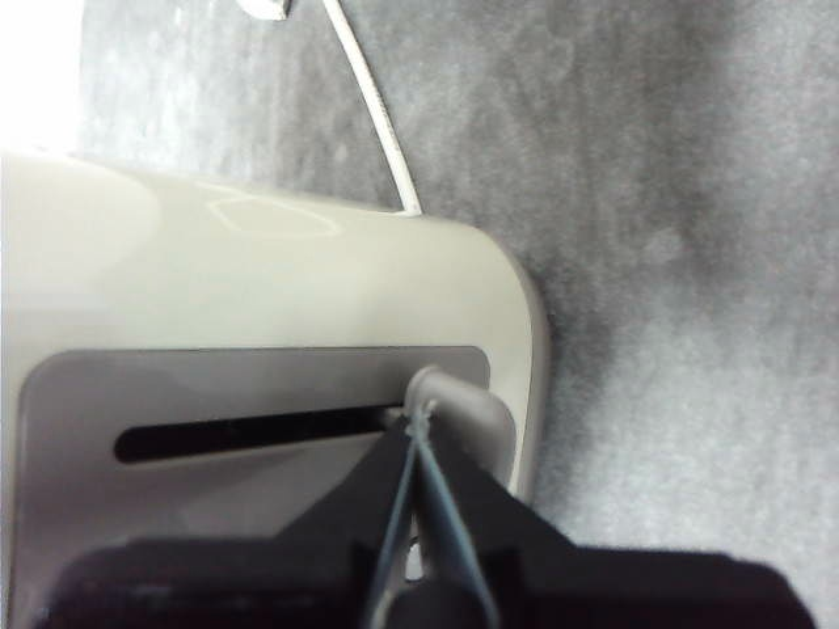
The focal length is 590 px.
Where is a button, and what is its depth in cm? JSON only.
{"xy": [459, 409], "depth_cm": 13.3}
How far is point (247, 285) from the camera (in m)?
0.12
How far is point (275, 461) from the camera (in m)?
0.12
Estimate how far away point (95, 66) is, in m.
0.63
